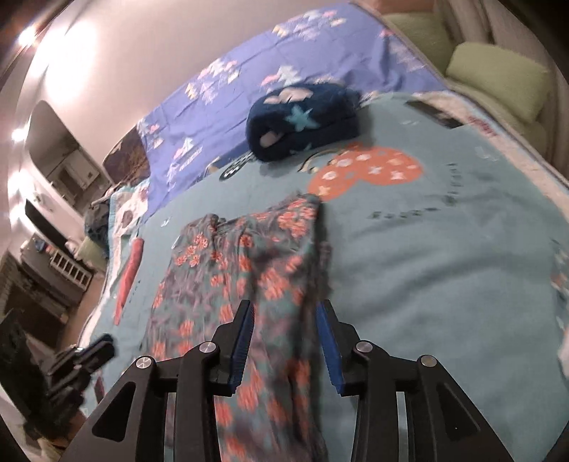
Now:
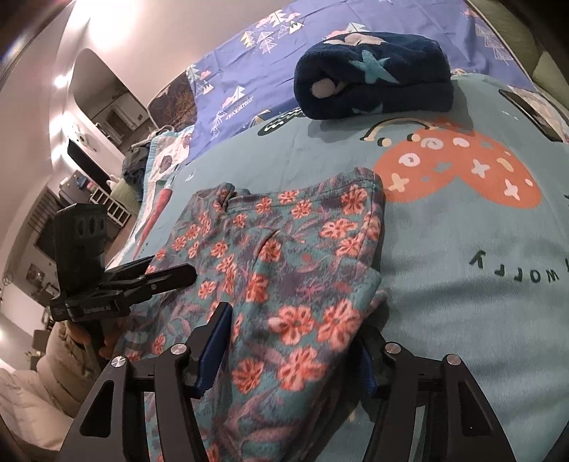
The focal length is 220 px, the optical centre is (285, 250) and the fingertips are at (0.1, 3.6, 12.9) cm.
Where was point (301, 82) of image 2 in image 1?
[252, 138]
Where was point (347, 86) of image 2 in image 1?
[284, 135]
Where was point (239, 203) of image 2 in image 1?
[224, 226]
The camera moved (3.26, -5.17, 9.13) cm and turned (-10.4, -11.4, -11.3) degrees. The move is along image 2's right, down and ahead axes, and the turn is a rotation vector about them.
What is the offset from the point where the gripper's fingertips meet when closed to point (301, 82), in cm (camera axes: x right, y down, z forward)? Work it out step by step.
In image 1: (252, 138)
Lens distortion: too large to triangulate
Depth by eye ≈ 20.6 cm
Right of the camera ≈ 1.9 cm
Down from the camera ≈ -20.1 cm
Offset = (right, down, depth) - fingertips = (1.9, -20.1, 20.6) - (0.1, 3.6, 12.9) = (1.8, -23.7, 7.7) cm
Between the fingers? no
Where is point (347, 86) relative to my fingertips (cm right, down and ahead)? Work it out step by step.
In image 1: (284, 135)
Lens distortion: too large to triangulate
Depth by eye ≈ 19.2 cm
Right of the camera ≈ 7.1 cm
Down from the camera ≈ -18.7 cm
Offset = (right, down, depth) - fingertips = (7.1, -18.7, 19.2) - (0.1, 3.6, 12.9) = (7.0, -22.3, 6.3) cm
Between the fingers? no
